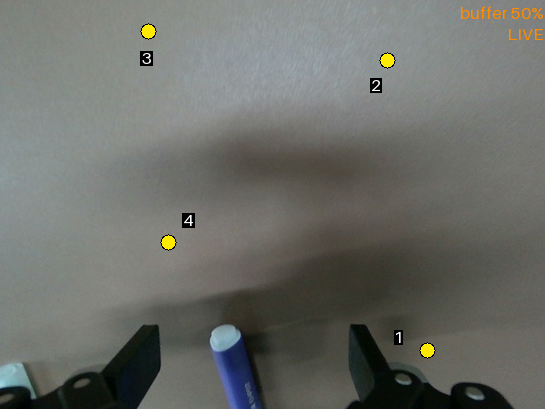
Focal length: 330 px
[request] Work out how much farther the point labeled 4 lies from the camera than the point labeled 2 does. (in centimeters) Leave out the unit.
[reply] 2.7
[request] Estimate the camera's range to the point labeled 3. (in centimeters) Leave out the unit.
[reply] 12.6
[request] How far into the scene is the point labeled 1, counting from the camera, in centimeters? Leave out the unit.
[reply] 15.6
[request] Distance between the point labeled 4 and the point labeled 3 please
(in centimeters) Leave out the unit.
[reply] 8.7
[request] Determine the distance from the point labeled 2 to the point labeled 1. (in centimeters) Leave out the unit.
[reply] 13.1
